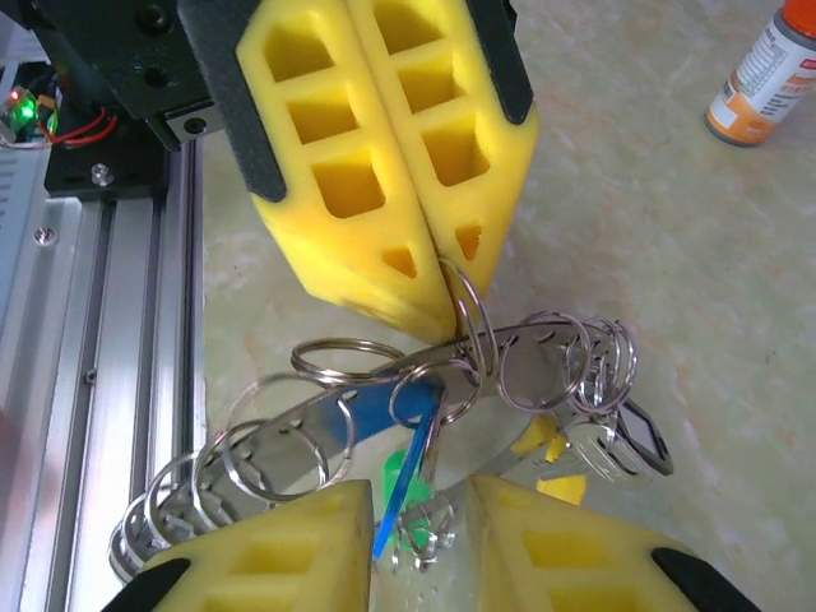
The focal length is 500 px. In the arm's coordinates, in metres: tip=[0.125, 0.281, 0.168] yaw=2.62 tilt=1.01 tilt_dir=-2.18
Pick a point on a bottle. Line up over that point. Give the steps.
Bottle: pixel (774, 75)
Where the gripper would land: (380, 572)
Error right in the picture ≈ 0.276 m
Error up in the picture ≈ 0.309 m
Picture right, in the arm's axes = (cos(yaw), sin(yaw)) = (cos(2.62), sin(2.62)) = (-0.867, 0.498)
Picture up, in the arm's axes = (-sin(yaw), cos(yaw)) = (-0.498, -0.867)
Move = error right · picture right + error up · picture up = 0.276 · (-0.867, 0.498) + 0.309 · (-0.498, -0.867) = (-0.393, -0.130) m
Goal = tip + move = (0.125, 0.281) + (-0.393, -0.130) = (-0.268, 0.151) m
Distance to move = √((-0.393)² + (-0.130)²) = 0.414 m
Lined up before moving (within 0.02 m)? 0.414 ≥ 0.02, so no
